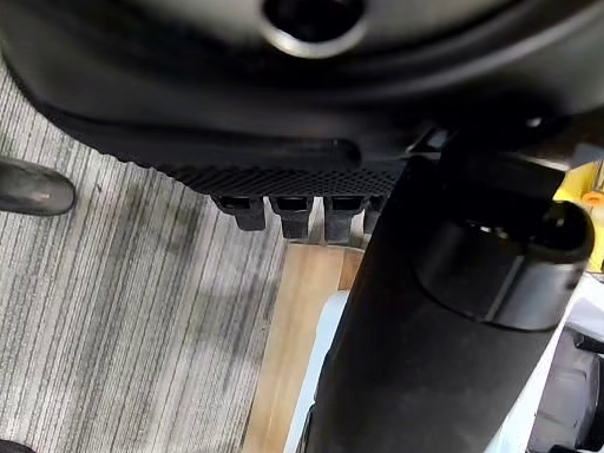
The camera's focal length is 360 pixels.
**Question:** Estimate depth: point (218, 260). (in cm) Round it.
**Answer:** Approx. 60 centimetres

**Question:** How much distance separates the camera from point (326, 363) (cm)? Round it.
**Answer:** Approx. 9 centimetres

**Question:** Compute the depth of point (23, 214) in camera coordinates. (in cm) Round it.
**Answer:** Approx. 49 centimetres

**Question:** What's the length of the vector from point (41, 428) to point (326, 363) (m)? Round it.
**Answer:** Approx. 0.62 metres

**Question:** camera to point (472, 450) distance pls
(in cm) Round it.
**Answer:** Approx. 7 centimetres

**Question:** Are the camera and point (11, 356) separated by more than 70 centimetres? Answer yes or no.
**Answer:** No

